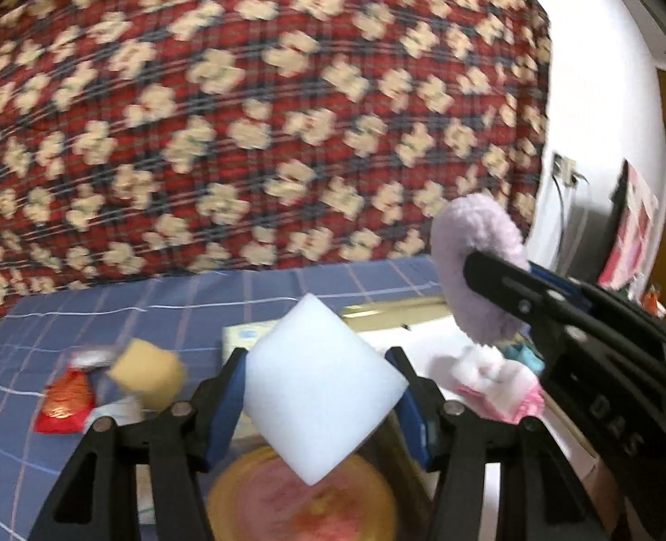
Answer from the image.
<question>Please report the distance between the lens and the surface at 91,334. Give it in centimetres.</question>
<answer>Approximately 28.3 centimetres.</answer>
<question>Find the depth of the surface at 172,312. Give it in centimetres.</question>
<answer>Its depth is about 35.1 centimetres.</answer>
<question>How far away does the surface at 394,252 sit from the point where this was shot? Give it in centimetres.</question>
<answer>55.9 centimetres, roughly.</answer>
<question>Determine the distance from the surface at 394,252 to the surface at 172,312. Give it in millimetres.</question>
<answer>About 416 millimetres.</answer>
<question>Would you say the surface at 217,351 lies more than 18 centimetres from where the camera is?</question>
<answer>yes</answer>
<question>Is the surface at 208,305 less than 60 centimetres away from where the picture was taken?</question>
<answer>yes</answer>
